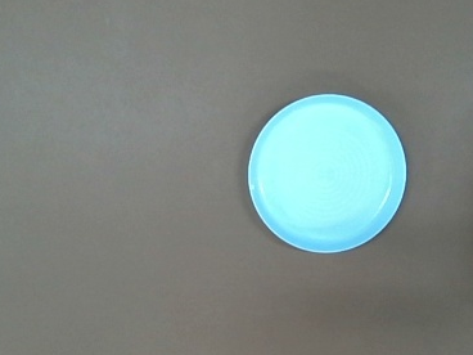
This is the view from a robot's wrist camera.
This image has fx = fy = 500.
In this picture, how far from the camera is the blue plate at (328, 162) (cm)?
roughly 59.8cm
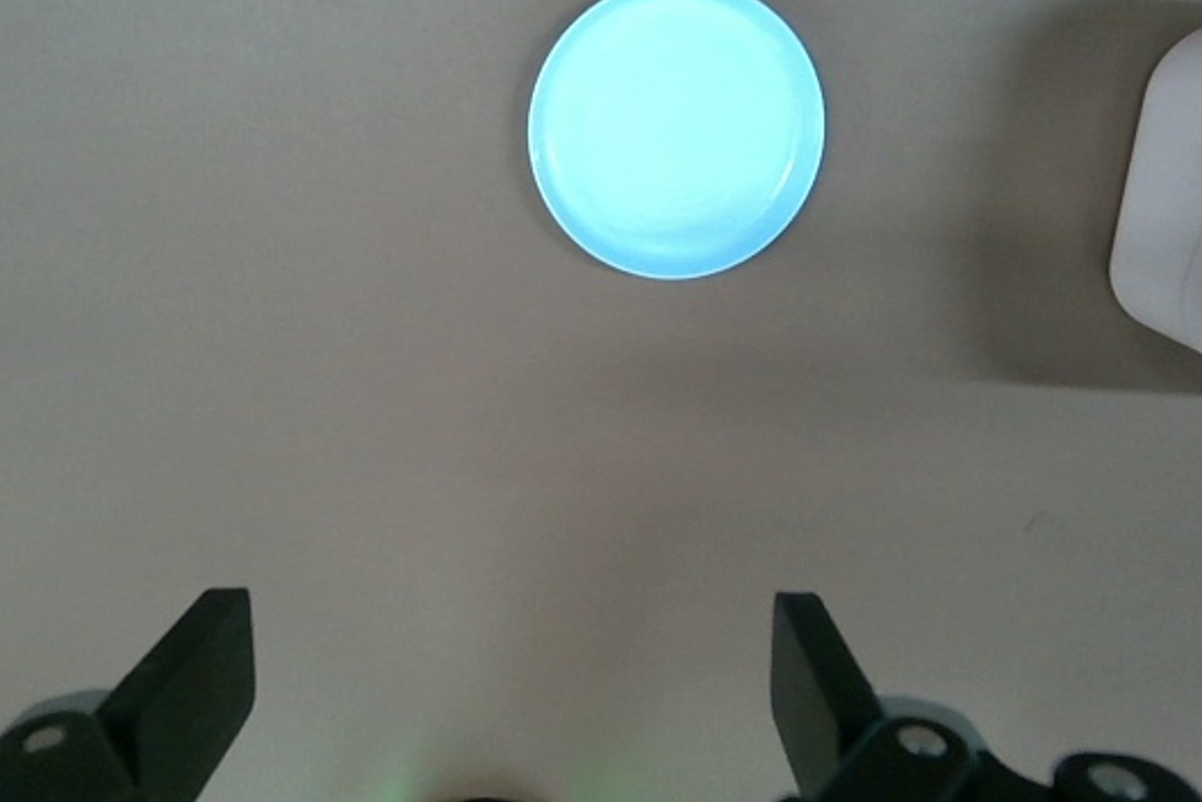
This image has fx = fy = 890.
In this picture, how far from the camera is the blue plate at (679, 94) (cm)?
roughly 56.0cm
